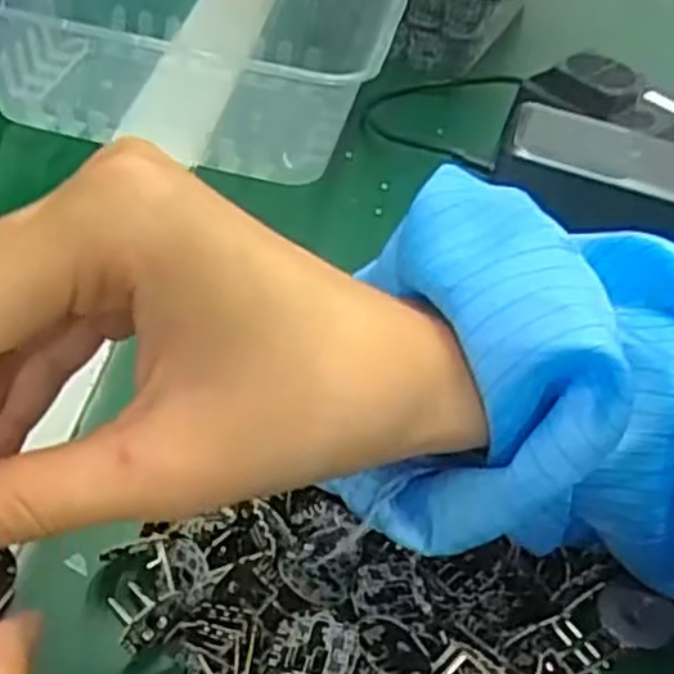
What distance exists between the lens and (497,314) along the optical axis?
0.596 feet

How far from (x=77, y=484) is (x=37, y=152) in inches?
14.26

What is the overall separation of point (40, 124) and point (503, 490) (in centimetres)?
36.2

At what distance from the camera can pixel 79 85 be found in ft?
1.660

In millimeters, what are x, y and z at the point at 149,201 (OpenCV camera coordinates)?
(-32, -23, 148)

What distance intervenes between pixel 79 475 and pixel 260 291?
0.048 meters

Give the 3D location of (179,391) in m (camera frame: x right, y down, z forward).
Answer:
(-0.029, 0.010, 0.155)

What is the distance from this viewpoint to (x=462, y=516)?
0.643ft

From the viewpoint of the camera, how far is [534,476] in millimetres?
187

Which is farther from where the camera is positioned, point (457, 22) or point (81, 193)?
point (457, 22)

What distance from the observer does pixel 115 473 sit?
0.154 meters

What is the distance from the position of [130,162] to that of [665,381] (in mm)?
153

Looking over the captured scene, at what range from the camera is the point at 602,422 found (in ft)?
0.597

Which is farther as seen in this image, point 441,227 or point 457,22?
point 457,22

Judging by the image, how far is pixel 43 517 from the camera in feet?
0.500

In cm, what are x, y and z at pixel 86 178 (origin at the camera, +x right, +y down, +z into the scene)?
(-4.3, -2.7, 14.7)

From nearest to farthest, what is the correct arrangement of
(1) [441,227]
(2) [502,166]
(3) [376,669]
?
1. (1) [441,227]
2. (3) [376,669]
3. (2) [502,166]

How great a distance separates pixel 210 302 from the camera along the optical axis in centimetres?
15.2

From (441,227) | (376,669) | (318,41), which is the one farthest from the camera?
(318,41)

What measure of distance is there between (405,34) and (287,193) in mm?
180

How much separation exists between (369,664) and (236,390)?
11.2 cm

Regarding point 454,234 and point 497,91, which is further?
point 497,91

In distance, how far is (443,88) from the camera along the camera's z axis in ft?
1.847
